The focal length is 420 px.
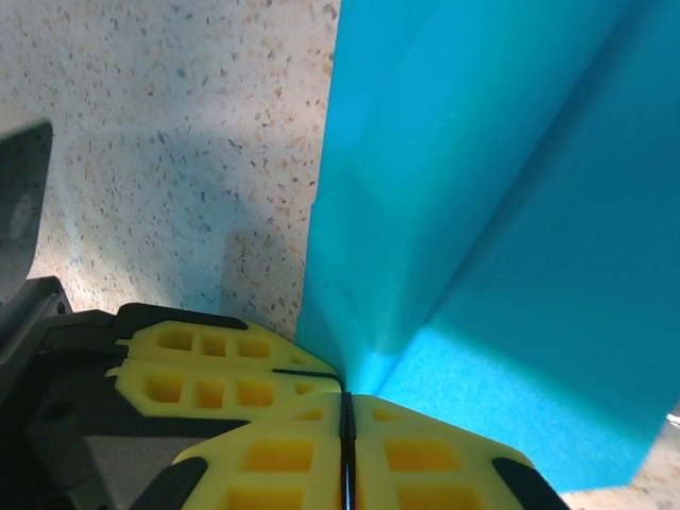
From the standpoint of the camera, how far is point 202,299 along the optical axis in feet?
0.549

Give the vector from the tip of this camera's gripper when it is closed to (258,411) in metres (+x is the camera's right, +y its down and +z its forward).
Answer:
(-0.022, 0.004, 0.012)

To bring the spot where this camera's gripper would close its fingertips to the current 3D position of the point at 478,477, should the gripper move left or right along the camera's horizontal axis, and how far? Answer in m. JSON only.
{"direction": "right", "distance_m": 0.018}

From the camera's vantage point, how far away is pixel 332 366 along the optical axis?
131 millimetres

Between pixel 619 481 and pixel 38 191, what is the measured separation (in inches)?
5.85

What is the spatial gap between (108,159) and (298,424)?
6.29 inches

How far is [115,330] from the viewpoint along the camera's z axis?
11.8cm

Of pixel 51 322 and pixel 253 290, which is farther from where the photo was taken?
pixel 253 290

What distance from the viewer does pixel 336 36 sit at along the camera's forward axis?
10.6 cm

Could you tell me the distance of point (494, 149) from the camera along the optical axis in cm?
8.4

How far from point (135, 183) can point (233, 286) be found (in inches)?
2.57

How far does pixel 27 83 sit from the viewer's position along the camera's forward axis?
0.204 metres

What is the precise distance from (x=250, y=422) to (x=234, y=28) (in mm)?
111

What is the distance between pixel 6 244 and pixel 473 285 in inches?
4.15

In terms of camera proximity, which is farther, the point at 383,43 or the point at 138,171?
the point at 138,171

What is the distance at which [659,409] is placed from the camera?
0.281ft

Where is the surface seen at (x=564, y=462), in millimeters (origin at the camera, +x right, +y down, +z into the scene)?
(54, 49, 99)

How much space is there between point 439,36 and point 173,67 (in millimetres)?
98

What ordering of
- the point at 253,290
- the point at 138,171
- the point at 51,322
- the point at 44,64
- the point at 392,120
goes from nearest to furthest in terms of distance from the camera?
the point at 392,120
the point at 51,322
the point at 253,290
the point at 138,171
the point at 44,64

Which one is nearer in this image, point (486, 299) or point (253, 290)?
point (486, 299)

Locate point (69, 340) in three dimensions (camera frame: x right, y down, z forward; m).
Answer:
(-0.072, 0.022, 0.110)

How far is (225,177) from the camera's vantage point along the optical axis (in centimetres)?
14.2

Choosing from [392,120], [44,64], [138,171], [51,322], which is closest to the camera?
[392,120]

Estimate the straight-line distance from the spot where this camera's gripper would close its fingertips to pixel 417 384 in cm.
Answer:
3.1

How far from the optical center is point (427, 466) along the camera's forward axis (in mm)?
70

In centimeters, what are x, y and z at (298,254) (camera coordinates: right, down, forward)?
(-1.4, -0.2, 13.2)

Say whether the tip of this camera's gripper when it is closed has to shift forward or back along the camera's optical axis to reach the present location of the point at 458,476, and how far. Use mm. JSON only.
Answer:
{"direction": "back", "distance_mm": 36}
